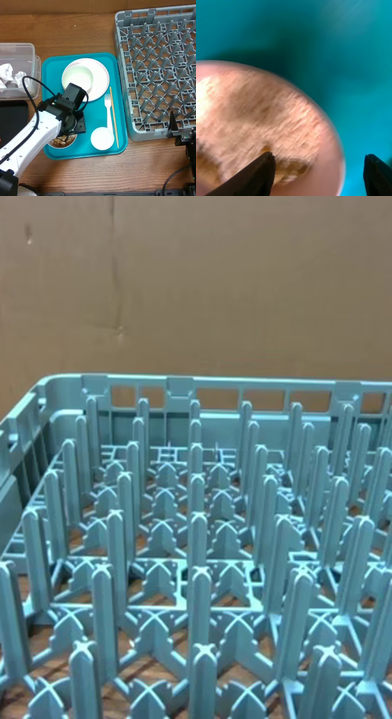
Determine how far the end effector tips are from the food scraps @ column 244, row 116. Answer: approx. 5.5 cm
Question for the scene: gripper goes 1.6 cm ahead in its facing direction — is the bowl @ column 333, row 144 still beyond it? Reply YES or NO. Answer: YES
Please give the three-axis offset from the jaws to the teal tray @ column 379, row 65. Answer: right by 4.4 cm, up by 3.8 cm, forward by 5.4 cm
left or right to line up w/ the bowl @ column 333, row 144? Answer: right
